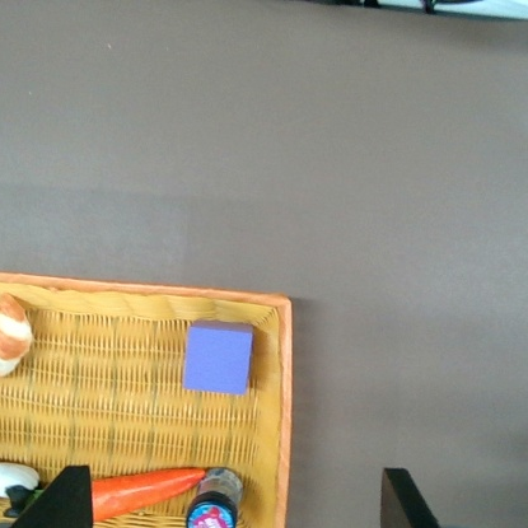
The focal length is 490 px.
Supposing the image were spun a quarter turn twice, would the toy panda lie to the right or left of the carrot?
Right
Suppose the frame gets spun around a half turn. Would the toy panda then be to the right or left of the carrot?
Right
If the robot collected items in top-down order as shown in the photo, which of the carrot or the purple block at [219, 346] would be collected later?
The carrot
